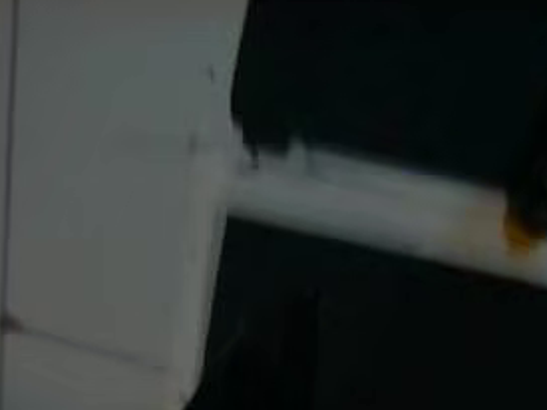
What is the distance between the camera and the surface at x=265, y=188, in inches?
Somewhere near 24.4 in.

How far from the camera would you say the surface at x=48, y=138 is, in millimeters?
Around 675 mm.

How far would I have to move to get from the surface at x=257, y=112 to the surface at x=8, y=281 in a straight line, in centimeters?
Looks like 29.6 cm.

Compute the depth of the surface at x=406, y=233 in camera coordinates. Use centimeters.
Estimated at 59.2 cm.

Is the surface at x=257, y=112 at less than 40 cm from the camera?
nope

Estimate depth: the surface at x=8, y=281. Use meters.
Looks like 0.752 m.

